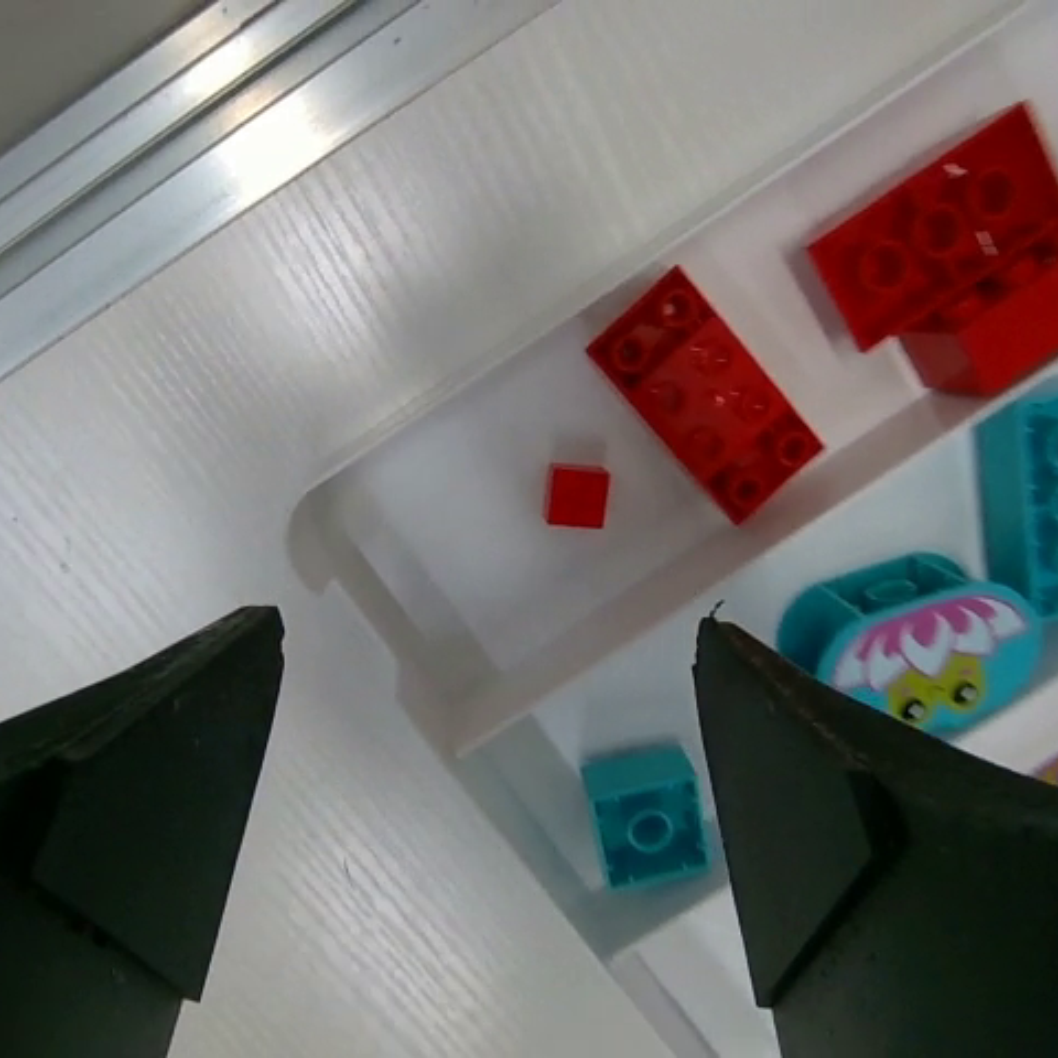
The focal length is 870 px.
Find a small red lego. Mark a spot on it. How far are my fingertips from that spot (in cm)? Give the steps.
Where the fingertips would meet: pixel (482, 634), depth ≈ 14.9 cm
Small red lego: pixel (578, 490), depth ≈ 23.7 cm
Forward = object depth − fingertip depth = 23.7 − 14.9 = 8.8 cm
Right of the fingertips ≈ 2.3 cm
Down from the fingertips ≈ -2.9 cm
Distance = √(forward² + right² + down²) = √(8.8² + 2.3² + (-2.9)²) = 9.5 cm
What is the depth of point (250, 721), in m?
0.135
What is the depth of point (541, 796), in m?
0.269
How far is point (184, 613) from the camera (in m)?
0.246
